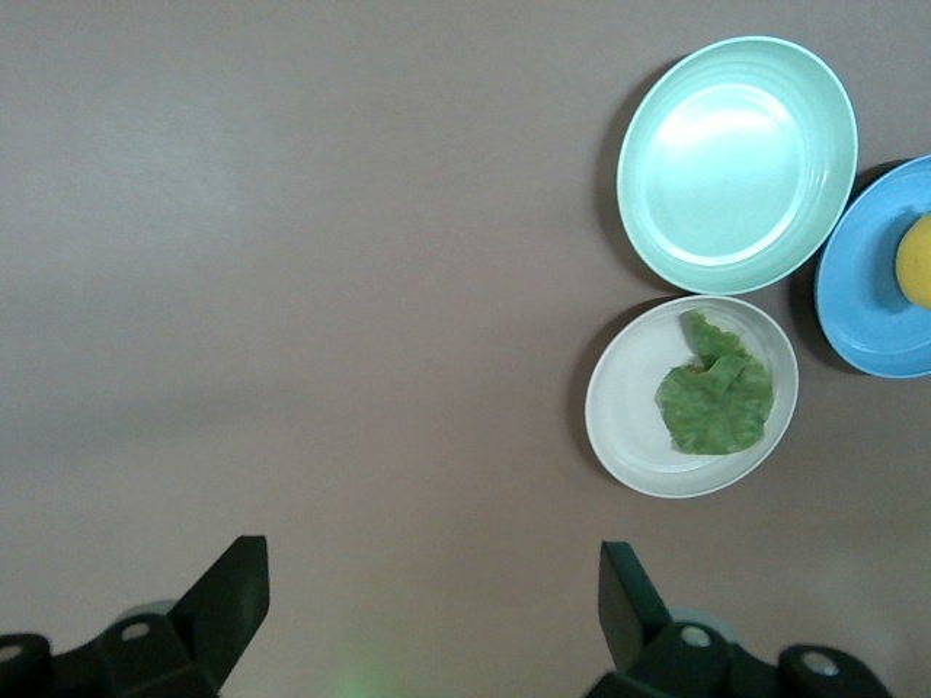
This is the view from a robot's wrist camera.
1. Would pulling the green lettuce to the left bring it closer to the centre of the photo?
yes
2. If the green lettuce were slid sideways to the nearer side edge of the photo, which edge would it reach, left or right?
right
